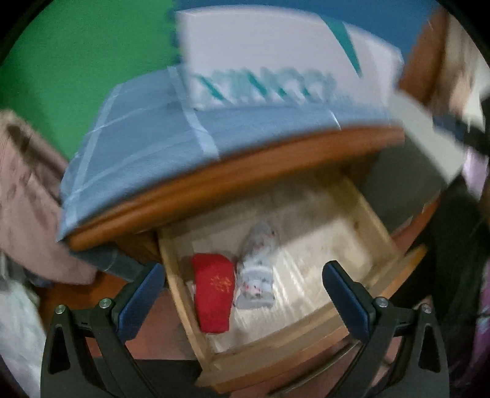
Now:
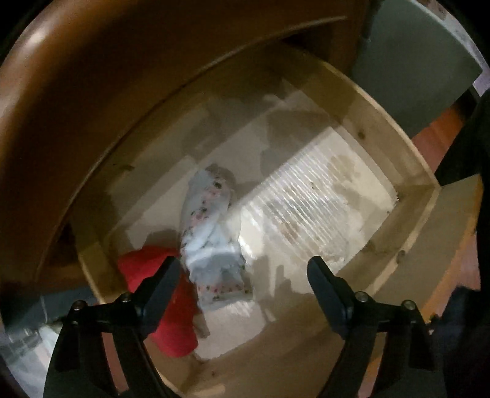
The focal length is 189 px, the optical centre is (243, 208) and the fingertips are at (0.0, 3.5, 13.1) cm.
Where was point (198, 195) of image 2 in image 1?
[259, 234]
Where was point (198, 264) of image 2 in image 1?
[251, 273]
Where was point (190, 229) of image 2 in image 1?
[250, 251]
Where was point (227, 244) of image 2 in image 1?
[269, 267]
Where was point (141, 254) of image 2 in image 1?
[211, 257]
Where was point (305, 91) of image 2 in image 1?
[330, 193]
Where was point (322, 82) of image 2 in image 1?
[340, 189]
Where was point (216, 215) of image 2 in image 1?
[268, 248]
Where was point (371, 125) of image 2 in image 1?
[363, 220]
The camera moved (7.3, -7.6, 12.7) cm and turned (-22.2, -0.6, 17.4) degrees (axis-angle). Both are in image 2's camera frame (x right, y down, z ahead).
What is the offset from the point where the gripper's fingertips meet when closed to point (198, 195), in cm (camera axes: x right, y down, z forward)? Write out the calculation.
Match in image 1: (259, 234)
Lens distortion: small
Without the rotation = (259, 234) rotated by (22.2, 0.6, -17.4) degrees = (257, 154)
Disparity in x = 257 - 198 = 59 px
Pixels from centre = 257 - 243 = 14 px
Depth = (focal length * move right - pixels from centre * move ahead) / disparity = (189 * 7.3 - 14 * 12.7) / 59 = (1379.7 - 177.8) / 59 = 1201.9 / 59 = 20.4 cm
Right of the camera ~ -5.0 cm
Down from the camera ~ -1.4 cm
From the fingertips = (right, down, depth) - fingertips = (-5.0, -1.4, 20.4) - (0.0, 3.5, 13.1) = (-5.0, -4.9, 7.3) cm
Between the fingers? no
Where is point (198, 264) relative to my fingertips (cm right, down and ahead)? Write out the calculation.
Match in image 1: (251, 273)
Lens distortion: small
Without the rotation = (251, 273) rotated by (22.2, 0.6, -17.4) degrees = (260, 193)
Disparity in y = 193 - 264 = -71 px
Pixels from centre = 193 - 208 = -15 px
Depth = (focal length * move down - pixels from centre * move ahead) / disparity = (189 * (-7.6) - (-15) * 12.7) / (-71) = (-1436.4 - (-190.5)) / (-71) = -1245.9 / (-71) = 17.5 cm
Right of the camera ~ -4.4 cm
Down from the camera ~ 5.6 cm
From the fingertips = (right, down, depth) - fingertips = (-4.4, 5.6, 17.5) - (0.0, 3.5, 13.1) = (-4.4, 2.1, 4.4) cm
Between the fingers? no
